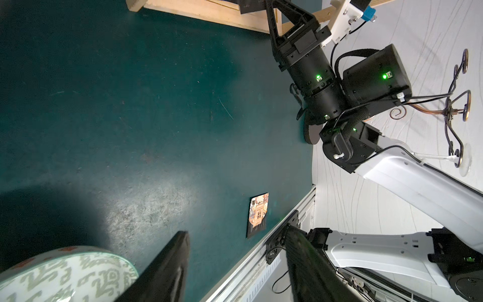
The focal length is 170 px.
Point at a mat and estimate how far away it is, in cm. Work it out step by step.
Location: (257, 214)
Edge pixels: (255, 233), (259, 195)
Apparent size = sqrt((259 - 255)^2 + (233 - 195)^2) = 38 px
Actual size ≈ 9.0 cm
Depth = focal length * actual size / apparent size = 170 * 9.0 / 38 = 40.3 cm
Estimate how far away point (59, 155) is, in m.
0.15
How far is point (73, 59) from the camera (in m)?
0.15
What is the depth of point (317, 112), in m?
0.26
